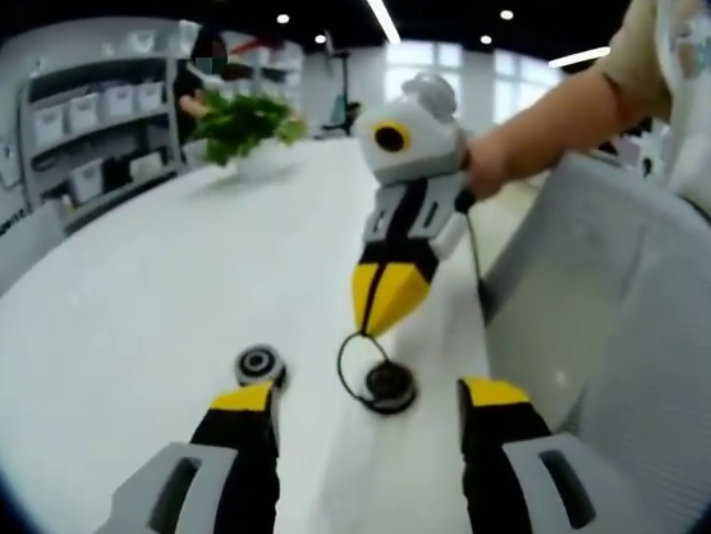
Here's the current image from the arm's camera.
Along the camera's viewing axis, the point at 454,332 is 242 mm out.
From the viewpoint of this photo, the point at 555,322 is 193 mm away.
A straight line from the point at 555,322 to the point at 454,332 would be 99 mm long.
The vector from the point at 531,242 to the point at 524,168 has a length of 80 mm.
Measured from the camera, the point at 453,332 is 242 mm away.
